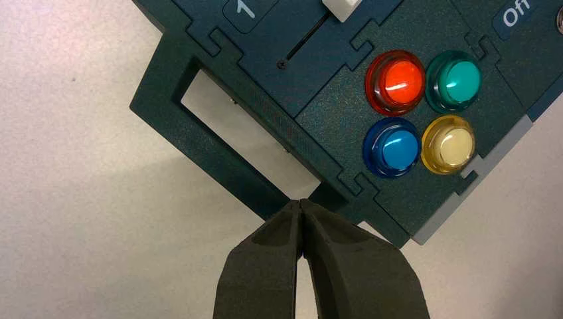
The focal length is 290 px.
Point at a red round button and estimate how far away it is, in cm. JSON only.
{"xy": [396, 81], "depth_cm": 14.3}
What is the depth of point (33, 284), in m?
0.22
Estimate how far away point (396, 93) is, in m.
0.14
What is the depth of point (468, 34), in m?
0.15
